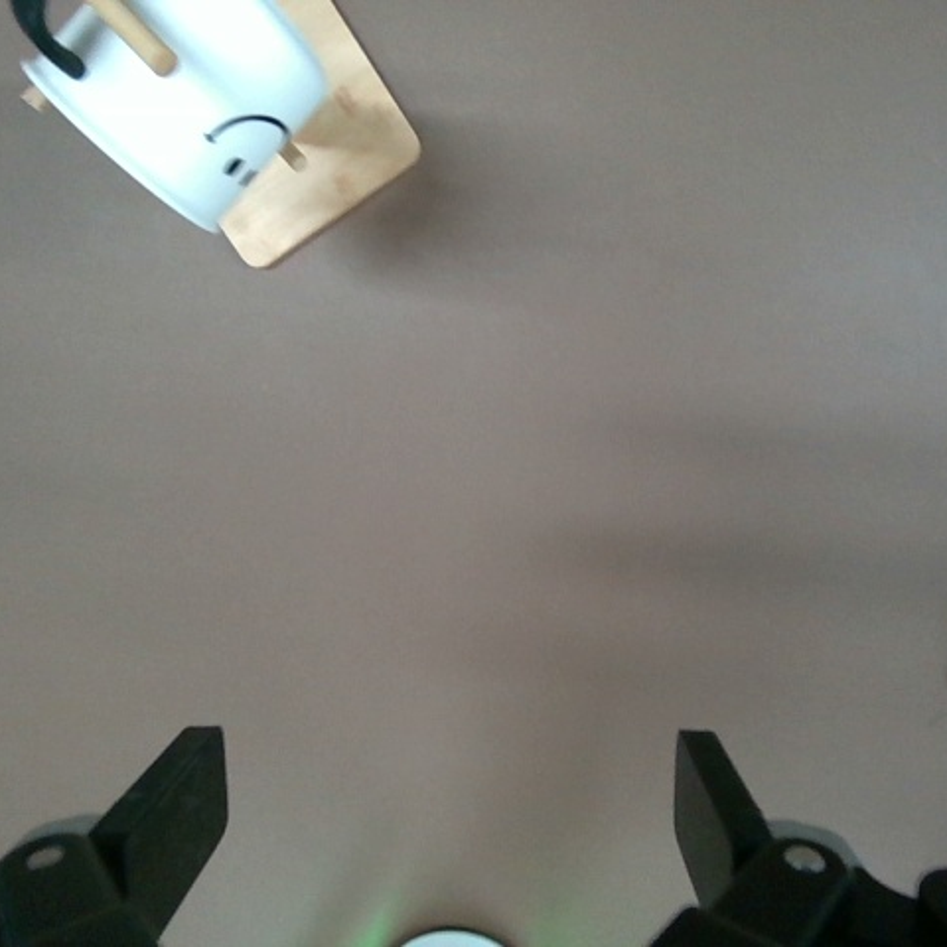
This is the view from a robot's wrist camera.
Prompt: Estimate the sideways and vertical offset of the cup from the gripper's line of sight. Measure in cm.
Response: left by 11.1 cm; up by 20.4 cm

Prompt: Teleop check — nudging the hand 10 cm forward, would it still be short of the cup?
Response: yep

